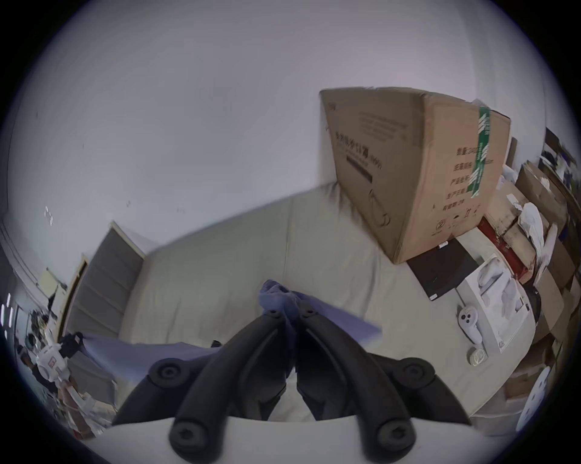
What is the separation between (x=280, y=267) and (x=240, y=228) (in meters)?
0.36

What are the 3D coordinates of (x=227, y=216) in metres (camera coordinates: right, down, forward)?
(-0.376, -0.097, 0.984)

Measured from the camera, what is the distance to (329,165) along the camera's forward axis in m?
0.88

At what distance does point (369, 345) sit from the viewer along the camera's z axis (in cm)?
36.1

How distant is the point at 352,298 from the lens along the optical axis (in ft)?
1.55

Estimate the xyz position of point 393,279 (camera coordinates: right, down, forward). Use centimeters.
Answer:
(32.8, 15.1, 46.9)

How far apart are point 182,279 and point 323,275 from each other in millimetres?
670

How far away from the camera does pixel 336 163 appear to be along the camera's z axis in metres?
0.82

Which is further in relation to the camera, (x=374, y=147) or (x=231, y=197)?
(x=231, y=197)

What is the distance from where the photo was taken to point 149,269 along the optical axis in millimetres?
878

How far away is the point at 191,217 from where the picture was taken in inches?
37.05

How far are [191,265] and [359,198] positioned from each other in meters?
0.86

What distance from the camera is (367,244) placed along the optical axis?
0.59m

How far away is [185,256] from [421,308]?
42.94 inches

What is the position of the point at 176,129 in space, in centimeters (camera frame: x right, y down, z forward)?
(-54.3, -49.0, 60.5)

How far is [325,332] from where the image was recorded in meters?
0.07

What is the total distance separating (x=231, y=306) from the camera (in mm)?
563

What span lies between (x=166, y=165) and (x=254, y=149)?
48.4 centimetres

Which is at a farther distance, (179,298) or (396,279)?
(179,298)

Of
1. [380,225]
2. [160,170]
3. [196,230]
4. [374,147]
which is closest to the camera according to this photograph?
[374,147]

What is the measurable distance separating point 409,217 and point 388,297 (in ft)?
0.80

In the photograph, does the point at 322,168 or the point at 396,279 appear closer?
the point at 396,279

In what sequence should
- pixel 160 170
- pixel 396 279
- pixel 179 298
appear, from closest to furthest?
pixel 396 279
pixel 179 298
pixel 160 170
